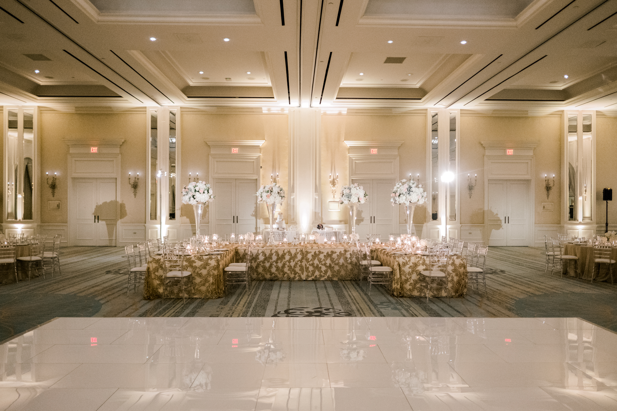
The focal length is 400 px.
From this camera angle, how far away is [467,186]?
14523 mm

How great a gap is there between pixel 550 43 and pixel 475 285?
16.9ft

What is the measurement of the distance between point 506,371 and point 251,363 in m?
2.24

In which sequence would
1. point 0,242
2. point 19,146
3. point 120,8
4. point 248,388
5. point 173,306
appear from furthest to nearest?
1. point 19,146
2. point 0,242
3. point 120,8
4. point 173,306
5. point 248,388

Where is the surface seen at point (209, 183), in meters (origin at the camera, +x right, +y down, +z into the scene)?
(-3.45, -0.77, 14.12)

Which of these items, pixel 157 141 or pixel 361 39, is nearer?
pixel 361 39

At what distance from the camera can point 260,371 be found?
345 cm

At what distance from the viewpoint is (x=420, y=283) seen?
661 centimetres

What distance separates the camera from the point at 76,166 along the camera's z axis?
46.8 ft

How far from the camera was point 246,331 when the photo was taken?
4617mm

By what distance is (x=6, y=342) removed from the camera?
4.22 metres

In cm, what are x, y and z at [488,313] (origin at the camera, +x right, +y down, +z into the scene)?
(250, 150, 559)

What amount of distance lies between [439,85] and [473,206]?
16.5 ft

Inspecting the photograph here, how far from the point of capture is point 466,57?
393 inches

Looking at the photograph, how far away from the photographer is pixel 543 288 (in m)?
7.45

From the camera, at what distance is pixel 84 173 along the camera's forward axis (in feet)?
46.8

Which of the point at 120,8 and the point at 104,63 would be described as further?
the point at 104,63

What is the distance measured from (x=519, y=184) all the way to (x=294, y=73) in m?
9.56

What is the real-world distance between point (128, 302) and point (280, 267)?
2.93 metres

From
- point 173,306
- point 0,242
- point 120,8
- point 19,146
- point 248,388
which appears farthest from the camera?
point 19,146

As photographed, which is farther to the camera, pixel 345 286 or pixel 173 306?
pixel 345 286

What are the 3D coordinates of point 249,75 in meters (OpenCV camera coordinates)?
(-1.76, -3.90, 12.13)

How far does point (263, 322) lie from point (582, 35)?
26.1 feet
